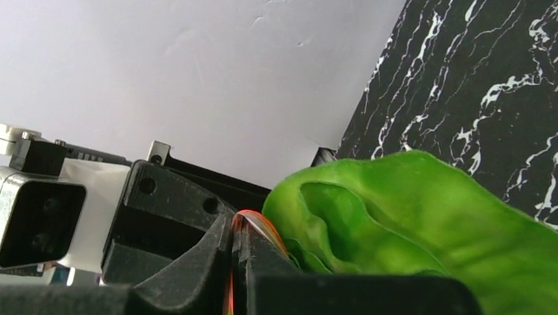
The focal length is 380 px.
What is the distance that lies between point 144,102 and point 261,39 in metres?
0.220

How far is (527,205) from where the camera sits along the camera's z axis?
0.356 m

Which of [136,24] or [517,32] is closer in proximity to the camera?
[517,32]

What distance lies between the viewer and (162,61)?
602 mm

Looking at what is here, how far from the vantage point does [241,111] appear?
26.44 inches

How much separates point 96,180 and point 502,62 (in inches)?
16.49

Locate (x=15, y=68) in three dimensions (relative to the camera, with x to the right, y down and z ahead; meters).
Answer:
(-0.408, -0.137, 0.561)

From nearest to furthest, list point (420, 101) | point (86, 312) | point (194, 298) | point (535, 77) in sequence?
point (86, 312) → point (194, 298) → point (535, 77) → point (420, 101)

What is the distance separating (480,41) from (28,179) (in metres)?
0.474

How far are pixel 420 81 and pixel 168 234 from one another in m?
0.453

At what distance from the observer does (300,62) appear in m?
0.654

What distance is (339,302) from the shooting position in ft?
0.107

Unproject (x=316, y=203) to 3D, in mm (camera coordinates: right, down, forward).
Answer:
(16, 20, 164)

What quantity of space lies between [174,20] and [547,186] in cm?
51.8

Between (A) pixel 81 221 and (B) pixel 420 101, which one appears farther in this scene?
(B) pixel 420 101

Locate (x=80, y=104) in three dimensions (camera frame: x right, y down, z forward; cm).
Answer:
(-32.8, -8.7, 60.5)

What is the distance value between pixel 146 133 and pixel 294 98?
10.56 inches

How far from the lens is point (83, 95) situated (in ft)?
1.969

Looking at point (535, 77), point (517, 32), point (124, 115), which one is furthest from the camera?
point (124, 115)

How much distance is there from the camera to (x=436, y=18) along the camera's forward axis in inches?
20.94

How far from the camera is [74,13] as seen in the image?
54.4 centimetres

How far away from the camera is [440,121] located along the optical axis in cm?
48.2

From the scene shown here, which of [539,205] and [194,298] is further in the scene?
[539,205]
